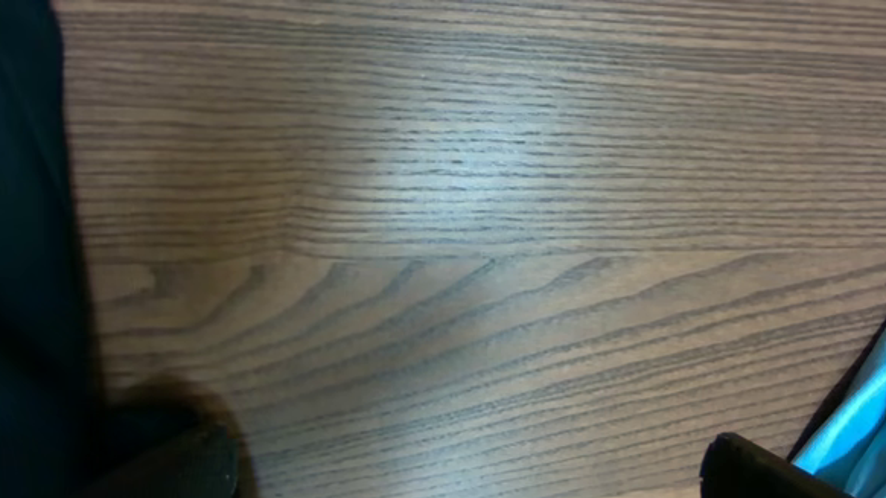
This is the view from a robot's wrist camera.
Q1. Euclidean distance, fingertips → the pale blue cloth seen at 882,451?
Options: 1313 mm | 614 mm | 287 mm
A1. 287 mm

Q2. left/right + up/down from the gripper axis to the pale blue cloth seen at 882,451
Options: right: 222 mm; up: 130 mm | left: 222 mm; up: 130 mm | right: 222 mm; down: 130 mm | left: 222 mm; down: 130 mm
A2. right: 222 mm; down: 130 mm

